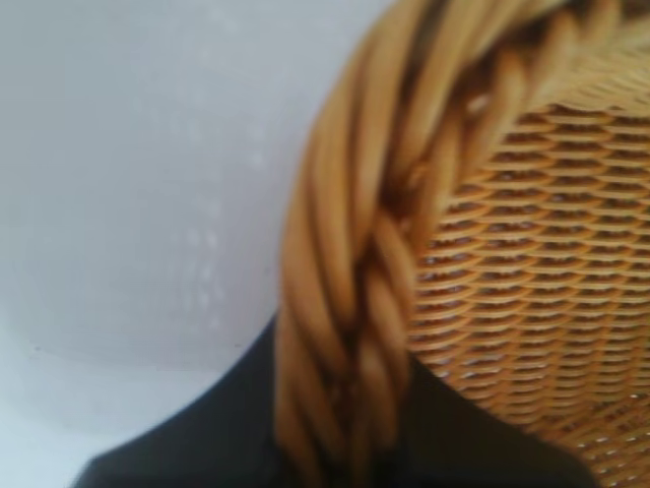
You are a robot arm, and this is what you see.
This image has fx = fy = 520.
| front-most of point (372, 381), point (254, 327) | point (372, 381) |
| more distant of point (613, 343) / point (466, 447) | point (613, 343) |
| depth margin point (553, 285) over point (41, 246) | 0.025 m |
| point (115, 227) distance to camera | 0.153 m |
| distance between point (613, 343) and point (466, 447) | 0.157 m |
